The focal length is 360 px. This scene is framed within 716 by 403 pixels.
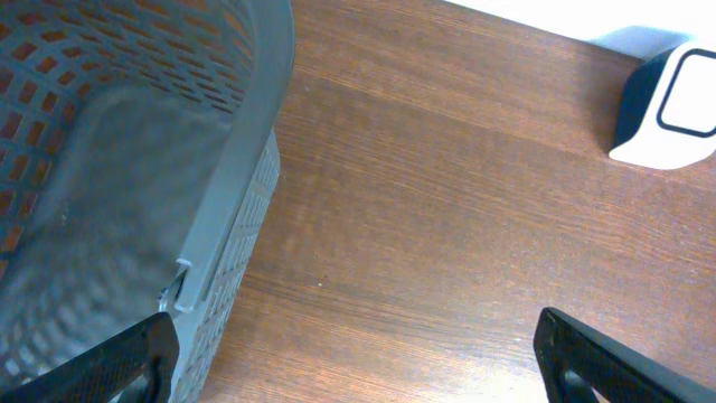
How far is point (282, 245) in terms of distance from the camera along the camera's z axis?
1.424 ft

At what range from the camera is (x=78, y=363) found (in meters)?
0.07

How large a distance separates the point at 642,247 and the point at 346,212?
0.38 meters

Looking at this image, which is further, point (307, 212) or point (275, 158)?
point (307, 212)

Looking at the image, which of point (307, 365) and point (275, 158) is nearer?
point (275, 158)

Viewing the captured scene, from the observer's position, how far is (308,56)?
0.46 meters

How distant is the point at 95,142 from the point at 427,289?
422 millimetres

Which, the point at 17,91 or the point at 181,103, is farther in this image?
the point at 181,103

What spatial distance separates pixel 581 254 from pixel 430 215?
0.20 metres

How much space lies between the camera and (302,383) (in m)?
0.42

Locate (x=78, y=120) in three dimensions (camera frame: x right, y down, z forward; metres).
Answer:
(-0.316, -0.092, 0.403)

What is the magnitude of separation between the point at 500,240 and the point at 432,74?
225 millimetres

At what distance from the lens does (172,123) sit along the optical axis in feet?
1.38

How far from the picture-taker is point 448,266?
44.1cm

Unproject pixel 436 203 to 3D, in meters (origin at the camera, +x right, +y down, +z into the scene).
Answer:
(0.094, 0.001, 0.447)

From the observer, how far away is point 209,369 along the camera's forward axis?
418mm

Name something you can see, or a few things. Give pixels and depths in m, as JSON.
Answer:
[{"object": "basket", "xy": [134, 146], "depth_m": 0.415}]

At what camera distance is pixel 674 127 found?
0.40 m
